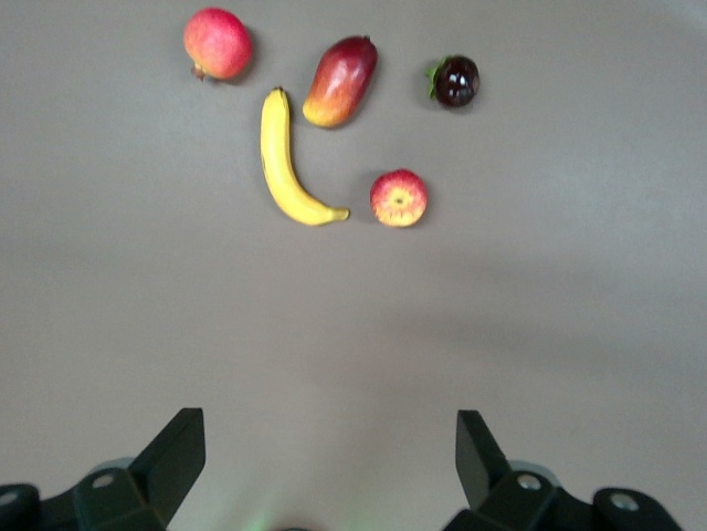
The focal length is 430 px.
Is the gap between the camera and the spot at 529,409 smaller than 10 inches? No
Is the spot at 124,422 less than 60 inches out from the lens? Yes
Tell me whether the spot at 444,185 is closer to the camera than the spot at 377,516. Yes
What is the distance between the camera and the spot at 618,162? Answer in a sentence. The photo places the spot at 618,162 at a depth of 22.7 inches.
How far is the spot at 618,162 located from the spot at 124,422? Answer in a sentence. The segment joining the spot at 618,162 and the spot at 124,422 has a length of 32.8 inches.
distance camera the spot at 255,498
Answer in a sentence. By my estimate, the spot at 255,498 is 27.4 inches from the camera.
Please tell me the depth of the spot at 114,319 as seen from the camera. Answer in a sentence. The estimated depth of the spot at 114,319 from the camera is 25.6 inches.
